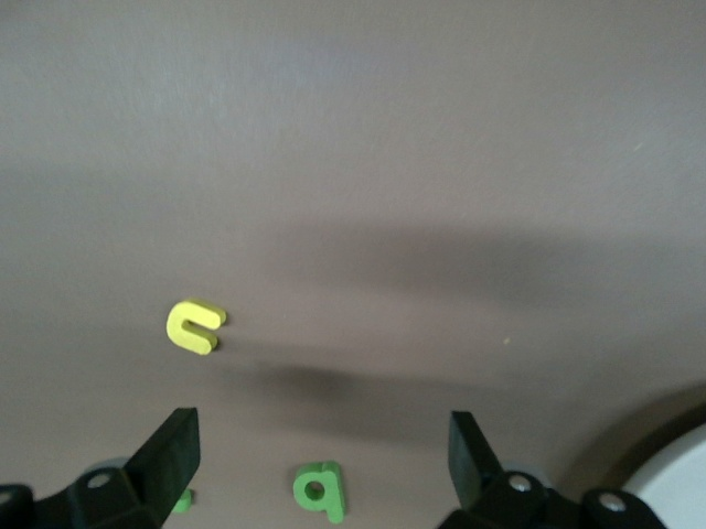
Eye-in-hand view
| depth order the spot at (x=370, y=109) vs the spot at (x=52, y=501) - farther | the spot at (x=370, y=109) |
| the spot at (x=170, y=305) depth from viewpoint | 21.1 centimeters |
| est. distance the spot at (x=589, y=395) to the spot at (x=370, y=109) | 17.5 centimeters |
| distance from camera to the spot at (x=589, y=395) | 21.1 centimeters |
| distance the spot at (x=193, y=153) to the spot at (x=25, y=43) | 8.7 centimeters |
